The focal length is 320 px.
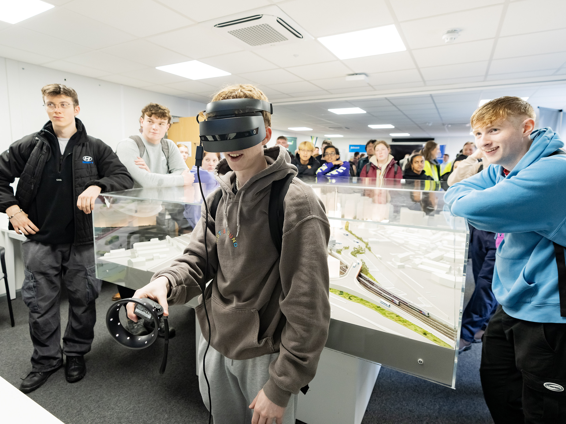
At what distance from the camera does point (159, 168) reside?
2718 millimetres

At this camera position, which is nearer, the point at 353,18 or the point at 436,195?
the point at 436,195

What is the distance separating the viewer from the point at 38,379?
2.18 m

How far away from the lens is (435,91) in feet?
18.7

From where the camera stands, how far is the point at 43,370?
224cm

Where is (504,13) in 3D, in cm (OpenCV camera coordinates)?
(194, -174, 276)

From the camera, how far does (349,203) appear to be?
6.81 ft

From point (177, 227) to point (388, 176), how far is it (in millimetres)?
3517

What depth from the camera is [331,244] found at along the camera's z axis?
5.06 feet

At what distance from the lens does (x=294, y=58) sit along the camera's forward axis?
4.27m

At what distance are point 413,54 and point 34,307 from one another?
4482mm

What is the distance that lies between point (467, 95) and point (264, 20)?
15.0 feet

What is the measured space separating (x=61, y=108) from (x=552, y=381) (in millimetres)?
2875

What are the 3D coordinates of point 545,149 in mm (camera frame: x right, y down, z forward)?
(933, -223, 1111)

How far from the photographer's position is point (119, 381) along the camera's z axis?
7.36ft

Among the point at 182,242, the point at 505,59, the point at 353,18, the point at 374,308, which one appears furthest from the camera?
the point at 505,59

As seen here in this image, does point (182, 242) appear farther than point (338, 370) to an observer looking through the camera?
Yes

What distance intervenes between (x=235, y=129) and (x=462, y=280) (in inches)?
37.9

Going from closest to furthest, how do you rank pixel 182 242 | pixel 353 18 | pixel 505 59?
pixel 182 242
pixel 353 18
pixel 505 59

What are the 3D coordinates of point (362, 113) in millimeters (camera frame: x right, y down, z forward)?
(2083, -2567, 8322)

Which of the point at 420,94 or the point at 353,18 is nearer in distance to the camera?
the point at 353,18

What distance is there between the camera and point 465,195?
129 centimetres

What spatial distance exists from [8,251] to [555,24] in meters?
6.16
